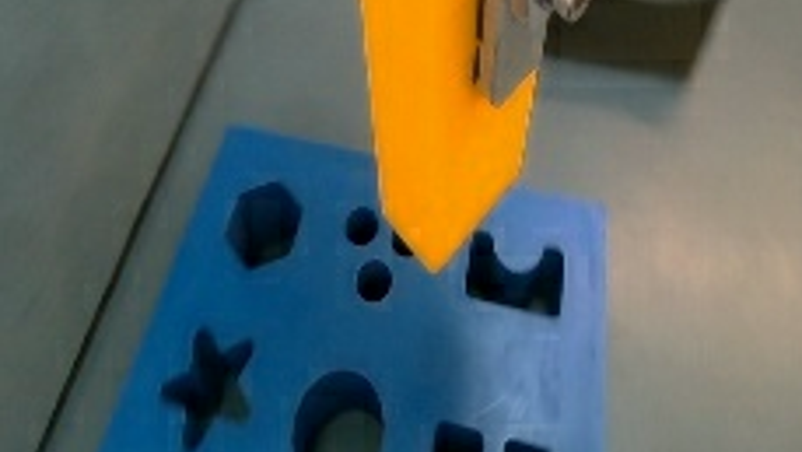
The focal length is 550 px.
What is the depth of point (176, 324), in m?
0.279
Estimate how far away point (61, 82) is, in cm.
31.5
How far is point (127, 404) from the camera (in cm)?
26.0
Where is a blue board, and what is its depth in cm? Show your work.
Location: (467, 397)
Edge pixels: (138, 360), (604, 360)
Size in pixels = 604 − 138 = 466 px
Actual size ≈ 23.1 cm
Distance from the camera = focal length × actual size ÷ size in pixels = 550 × 23.1 ÷ 466 = 27.3 cm
